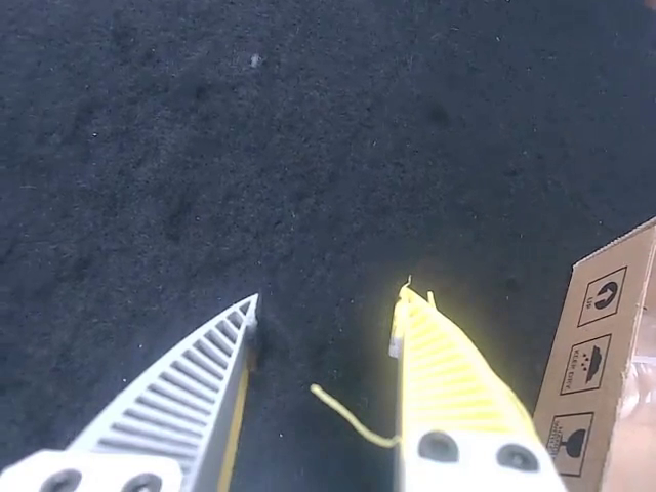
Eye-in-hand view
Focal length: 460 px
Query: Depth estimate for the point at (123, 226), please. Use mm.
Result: 199 mm
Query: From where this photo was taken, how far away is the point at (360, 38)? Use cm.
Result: 25.6 cm
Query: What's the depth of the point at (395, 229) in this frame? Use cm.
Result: 21.9 cm
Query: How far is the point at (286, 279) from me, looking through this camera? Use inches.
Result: 8.0 in
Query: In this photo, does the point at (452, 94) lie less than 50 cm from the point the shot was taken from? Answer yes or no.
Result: yes
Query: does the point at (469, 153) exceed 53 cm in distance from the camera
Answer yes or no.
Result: no
